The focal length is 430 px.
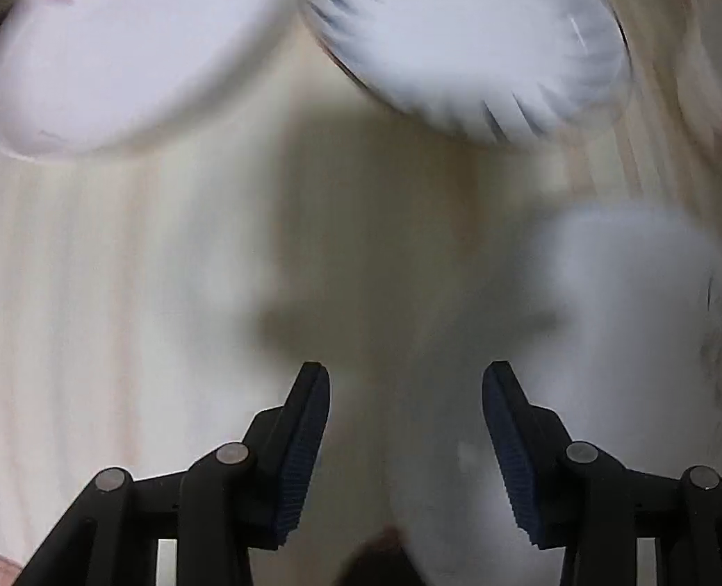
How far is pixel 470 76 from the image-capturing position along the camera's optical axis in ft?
0.780

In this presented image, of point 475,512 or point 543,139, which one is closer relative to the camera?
point 475,512

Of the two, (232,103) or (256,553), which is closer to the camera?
(256,553)

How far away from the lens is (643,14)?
253 mm

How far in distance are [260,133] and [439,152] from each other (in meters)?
0.105

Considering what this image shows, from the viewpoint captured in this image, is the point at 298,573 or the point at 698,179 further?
the point at 698,179

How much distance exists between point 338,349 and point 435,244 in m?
0.075

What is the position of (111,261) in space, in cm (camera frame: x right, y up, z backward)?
(-14.9, 1.6, -22.2)

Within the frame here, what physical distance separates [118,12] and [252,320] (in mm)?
285

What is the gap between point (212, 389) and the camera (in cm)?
21.1

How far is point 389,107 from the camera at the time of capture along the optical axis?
234 millimetres

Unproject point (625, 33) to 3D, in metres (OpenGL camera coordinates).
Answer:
(0.211, 0.209, -0.248)

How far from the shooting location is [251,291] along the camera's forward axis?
0.219 metres

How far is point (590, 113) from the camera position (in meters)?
0.235

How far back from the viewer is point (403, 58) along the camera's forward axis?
240mm

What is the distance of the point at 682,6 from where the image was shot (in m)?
0.258

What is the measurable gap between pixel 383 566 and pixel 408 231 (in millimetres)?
184

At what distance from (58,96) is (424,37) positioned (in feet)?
0.920

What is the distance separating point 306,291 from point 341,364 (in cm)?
4.1

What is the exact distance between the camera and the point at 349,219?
22.4 cm

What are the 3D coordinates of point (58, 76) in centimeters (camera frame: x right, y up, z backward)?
(-25.0, 16.3, -24.5)
